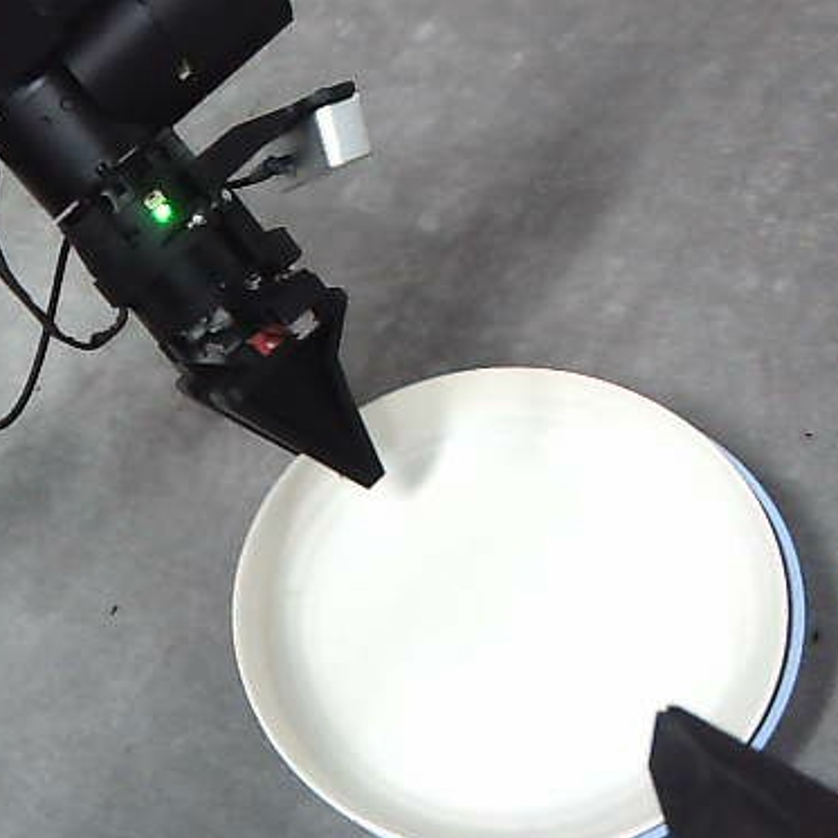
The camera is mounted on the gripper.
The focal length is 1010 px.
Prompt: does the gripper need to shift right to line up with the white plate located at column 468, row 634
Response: yes

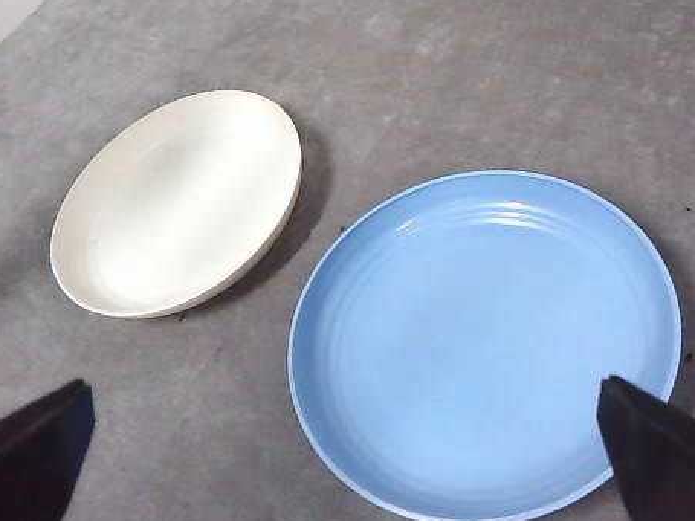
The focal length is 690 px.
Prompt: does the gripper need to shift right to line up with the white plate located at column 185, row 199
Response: no

